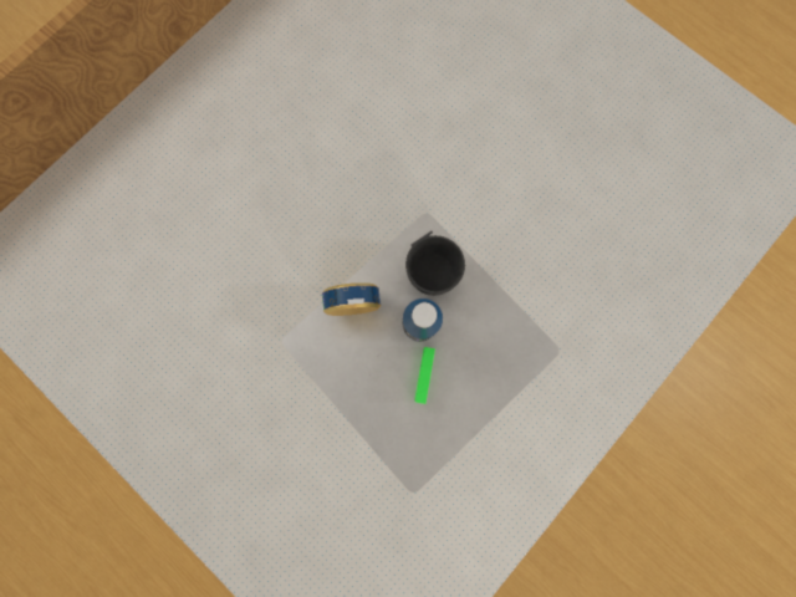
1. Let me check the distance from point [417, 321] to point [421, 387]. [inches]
5.1
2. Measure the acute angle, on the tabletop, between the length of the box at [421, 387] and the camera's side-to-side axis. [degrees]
79
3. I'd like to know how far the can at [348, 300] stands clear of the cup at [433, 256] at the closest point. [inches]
1.8
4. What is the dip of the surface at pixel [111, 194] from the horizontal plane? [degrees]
0
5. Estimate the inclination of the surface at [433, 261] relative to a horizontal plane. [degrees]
0
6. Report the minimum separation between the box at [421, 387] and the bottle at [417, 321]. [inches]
0.4
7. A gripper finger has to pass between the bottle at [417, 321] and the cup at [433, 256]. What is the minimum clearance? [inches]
0.5
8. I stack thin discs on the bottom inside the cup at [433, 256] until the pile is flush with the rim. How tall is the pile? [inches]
2.2
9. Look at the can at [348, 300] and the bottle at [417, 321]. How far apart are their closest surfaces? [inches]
1.4
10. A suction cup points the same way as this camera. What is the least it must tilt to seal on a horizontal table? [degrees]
9
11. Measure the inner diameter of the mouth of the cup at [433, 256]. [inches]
3.1
